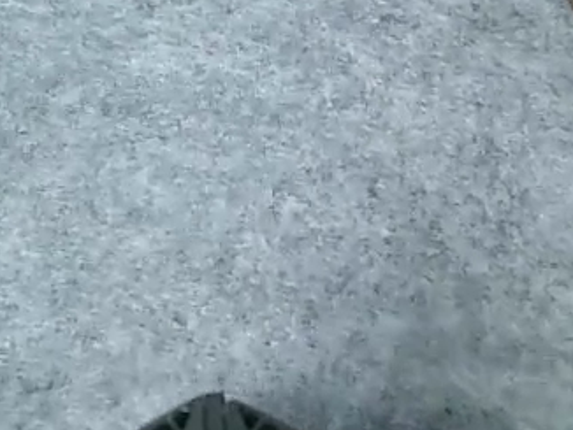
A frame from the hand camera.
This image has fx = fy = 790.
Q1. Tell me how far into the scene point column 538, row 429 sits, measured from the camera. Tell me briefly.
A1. Roughly 0.185 metres.

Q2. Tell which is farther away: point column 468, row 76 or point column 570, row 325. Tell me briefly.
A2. point column 468, row 76

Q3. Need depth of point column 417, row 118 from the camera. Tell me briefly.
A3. Point column 417, row 118 sits about 0.229 metres away.

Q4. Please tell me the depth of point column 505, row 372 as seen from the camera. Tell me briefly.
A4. I'd say 0.191 metres.

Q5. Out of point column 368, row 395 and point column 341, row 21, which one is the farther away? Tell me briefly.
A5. Point column 341, row 21 is further away.

